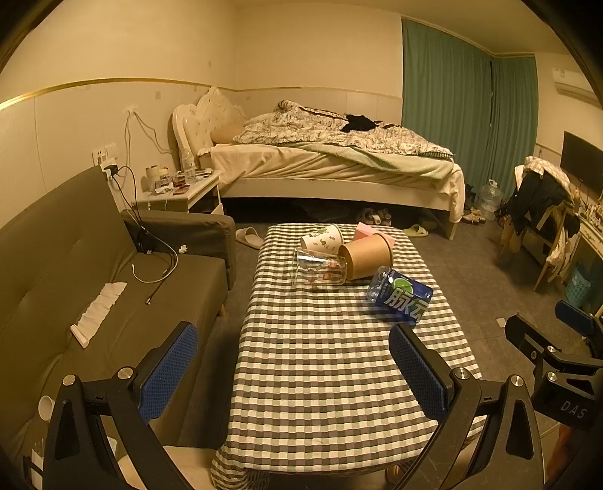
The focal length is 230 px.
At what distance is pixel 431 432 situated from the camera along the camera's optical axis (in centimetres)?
20.2

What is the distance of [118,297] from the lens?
66.9 centimetres

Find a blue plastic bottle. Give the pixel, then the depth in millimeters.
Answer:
(400,296), 355 millimeters

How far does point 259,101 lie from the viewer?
7.875 feet

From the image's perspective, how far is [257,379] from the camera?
0.294m

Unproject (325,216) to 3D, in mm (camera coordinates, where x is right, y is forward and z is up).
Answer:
(262, 1813, 328)

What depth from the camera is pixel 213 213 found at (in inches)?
54.91

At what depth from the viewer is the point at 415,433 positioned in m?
0.209

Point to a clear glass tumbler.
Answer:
(319, 267)

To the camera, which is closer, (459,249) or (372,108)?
(459,249)

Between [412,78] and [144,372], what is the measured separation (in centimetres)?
347.5

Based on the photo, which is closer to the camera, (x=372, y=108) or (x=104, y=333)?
(x=104, y=333)

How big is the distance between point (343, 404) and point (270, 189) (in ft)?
4.747

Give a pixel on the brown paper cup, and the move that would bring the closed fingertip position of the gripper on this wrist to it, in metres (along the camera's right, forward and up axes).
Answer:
(366, 256), offset (0.140, 0.298, 0.037)

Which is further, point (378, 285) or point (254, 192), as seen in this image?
point (254, 192)

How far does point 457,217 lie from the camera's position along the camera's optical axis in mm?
1438

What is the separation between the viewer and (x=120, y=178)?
2.967ft

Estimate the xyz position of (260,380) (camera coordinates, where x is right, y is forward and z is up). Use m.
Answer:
(-0.045, 0.292, -0.172)

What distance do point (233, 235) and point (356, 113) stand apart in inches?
98.89

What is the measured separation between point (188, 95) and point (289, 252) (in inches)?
68.37

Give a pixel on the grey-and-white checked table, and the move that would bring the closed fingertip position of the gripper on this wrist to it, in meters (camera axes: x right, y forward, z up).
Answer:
[320, 381], offset (0.040, 0.162, -0.138)
